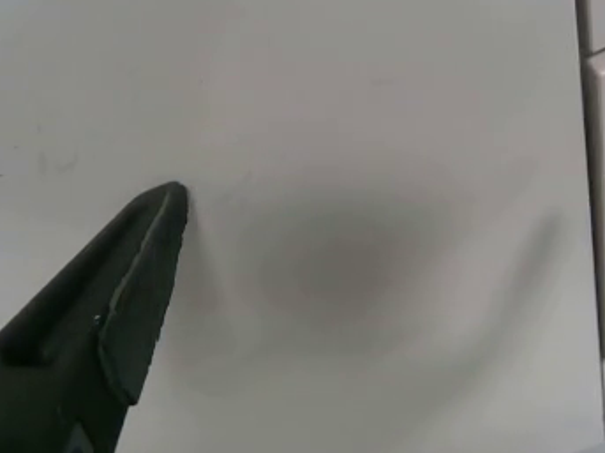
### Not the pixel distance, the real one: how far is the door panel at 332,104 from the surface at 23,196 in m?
They're about 0.073 meters apart.

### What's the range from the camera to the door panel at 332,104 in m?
Its depth is about 0.133 meters.

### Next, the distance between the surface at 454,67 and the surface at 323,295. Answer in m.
0.088 meters or so.

